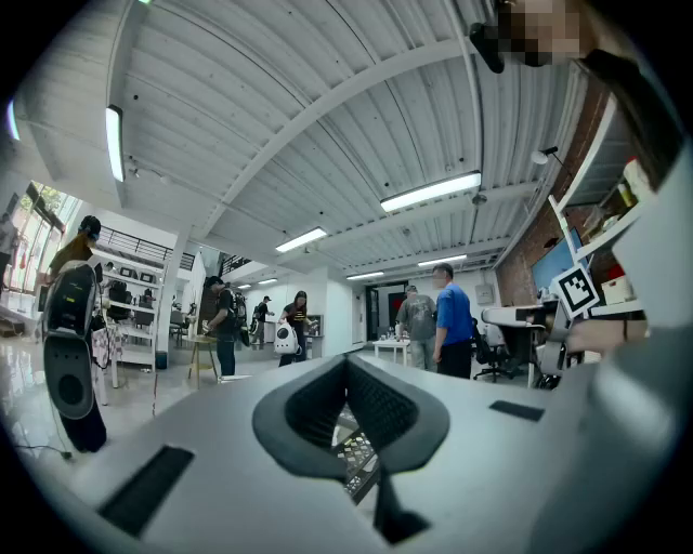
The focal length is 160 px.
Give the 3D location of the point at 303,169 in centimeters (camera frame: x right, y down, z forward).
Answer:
(-51.3, -132.5, 179.7)

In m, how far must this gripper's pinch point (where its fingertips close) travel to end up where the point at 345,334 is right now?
5.317

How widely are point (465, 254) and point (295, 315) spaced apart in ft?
12.906

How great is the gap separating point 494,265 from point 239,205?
22.041ft

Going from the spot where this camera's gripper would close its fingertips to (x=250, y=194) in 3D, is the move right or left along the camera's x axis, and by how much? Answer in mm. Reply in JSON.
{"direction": "left", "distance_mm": 1428}

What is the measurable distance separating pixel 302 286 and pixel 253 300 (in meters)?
2.484

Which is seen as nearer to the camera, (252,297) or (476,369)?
(476,369)

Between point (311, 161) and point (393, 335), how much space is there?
335.5 cm

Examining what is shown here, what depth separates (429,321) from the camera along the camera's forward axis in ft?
6.720

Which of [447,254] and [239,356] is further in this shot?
[447,254]

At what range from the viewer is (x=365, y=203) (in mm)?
2447

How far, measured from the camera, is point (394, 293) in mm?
5677

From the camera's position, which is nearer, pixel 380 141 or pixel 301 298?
pixel 380 141

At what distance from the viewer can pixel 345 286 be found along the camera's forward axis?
18.043ft

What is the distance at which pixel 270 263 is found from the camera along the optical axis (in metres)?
4.230

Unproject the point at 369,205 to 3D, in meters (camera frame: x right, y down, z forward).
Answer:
(0.397, -1.126, 2.475)

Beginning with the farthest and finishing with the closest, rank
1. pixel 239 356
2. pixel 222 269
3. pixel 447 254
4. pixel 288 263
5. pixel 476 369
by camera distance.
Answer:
pixel 222 269 > pixel 288 263 > pixel 447 254 > pixel 239 356 > pixel 476 369

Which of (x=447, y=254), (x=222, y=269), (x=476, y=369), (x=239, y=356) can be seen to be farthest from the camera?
(x=222, y=269)

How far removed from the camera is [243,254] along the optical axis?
365.2 centimetres

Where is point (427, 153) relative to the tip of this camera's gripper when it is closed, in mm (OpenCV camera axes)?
(942, -1469, 1398)

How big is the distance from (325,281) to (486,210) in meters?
4.299

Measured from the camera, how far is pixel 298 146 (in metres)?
1.488

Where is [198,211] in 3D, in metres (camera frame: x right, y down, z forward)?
(-2.627, -1.149, 2.240)

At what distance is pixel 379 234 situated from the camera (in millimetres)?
3330

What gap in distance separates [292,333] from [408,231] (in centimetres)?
286.6

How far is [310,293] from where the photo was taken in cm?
498.3

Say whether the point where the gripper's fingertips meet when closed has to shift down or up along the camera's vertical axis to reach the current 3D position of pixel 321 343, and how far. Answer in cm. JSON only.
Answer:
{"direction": "down", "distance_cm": 186.7}
